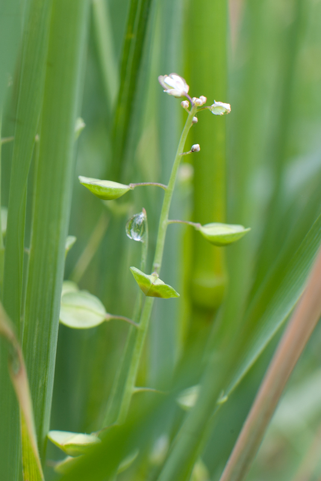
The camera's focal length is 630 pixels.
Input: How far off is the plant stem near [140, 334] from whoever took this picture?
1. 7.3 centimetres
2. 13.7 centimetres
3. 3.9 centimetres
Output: 1. 7.3 centimetres
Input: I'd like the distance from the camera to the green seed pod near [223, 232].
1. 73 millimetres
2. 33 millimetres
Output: 1. 73 millimetres
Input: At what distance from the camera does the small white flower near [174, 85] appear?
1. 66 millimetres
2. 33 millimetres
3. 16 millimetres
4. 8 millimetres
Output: 1. 66 millimetres
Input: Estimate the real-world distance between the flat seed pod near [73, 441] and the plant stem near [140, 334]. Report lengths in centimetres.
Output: 1.4 centimetres
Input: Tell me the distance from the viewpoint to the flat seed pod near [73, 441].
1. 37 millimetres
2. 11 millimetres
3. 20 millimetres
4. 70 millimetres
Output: 4. 70 millimetres
